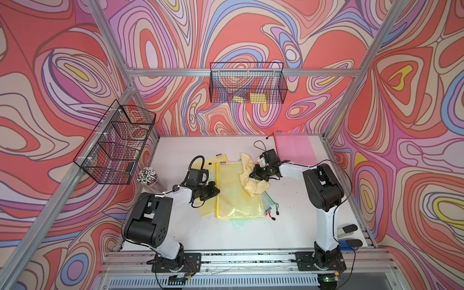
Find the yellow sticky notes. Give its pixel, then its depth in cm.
(255, 99), 84.5 cm
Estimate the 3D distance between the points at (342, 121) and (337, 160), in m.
0.252
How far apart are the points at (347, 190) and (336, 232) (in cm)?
48.6
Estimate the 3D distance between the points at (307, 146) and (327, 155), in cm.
13.3
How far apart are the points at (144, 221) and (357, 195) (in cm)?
104.8
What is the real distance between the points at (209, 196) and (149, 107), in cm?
67.0
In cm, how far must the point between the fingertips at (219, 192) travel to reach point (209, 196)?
10.0
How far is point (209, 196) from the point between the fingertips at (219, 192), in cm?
10.2
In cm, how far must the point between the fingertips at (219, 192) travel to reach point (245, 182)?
15.1
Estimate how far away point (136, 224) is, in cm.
46.1
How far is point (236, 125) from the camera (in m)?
1.212
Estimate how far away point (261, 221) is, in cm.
86.8
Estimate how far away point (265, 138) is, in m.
1.217
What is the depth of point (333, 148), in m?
1.208
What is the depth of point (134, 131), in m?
0.884
